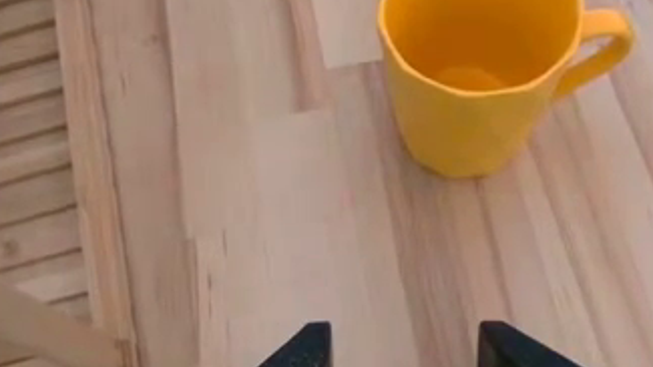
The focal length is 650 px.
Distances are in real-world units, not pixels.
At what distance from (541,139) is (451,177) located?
0.185 ft

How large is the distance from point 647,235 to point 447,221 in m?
0.105

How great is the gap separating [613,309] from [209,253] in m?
0.213

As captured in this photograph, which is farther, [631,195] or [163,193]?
[163,193]

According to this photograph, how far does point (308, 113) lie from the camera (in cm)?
38.8

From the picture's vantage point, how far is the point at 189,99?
0.401 m

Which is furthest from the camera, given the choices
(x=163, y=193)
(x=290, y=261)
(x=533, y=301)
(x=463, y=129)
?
(x=163, y=193)

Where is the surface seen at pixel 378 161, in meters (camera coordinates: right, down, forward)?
(0.030, -0.012, 0.369)

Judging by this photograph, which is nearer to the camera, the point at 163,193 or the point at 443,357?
the point at 443,357

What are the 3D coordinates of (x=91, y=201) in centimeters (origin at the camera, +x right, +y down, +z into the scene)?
(-12.7, 1.0, 35.9)

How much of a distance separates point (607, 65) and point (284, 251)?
0.622 ft

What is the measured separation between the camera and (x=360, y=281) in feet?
1.115

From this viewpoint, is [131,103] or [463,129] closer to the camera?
[463,129]

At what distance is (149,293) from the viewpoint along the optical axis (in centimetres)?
35.0

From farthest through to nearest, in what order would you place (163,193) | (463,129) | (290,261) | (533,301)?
(163,193), (290,261), (533,301), (463,129)

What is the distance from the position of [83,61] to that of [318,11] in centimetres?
14.6

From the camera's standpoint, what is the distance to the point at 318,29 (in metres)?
0.414

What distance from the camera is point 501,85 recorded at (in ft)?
1.223

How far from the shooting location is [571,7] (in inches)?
11.28

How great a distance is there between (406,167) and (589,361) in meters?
0.140

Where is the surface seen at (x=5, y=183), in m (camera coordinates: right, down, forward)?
(-0.188, 0.001, 0.389)

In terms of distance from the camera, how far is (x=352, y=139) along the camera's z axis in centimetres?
37.7

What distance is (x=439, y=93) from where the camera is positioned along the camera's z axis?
278 millimetres
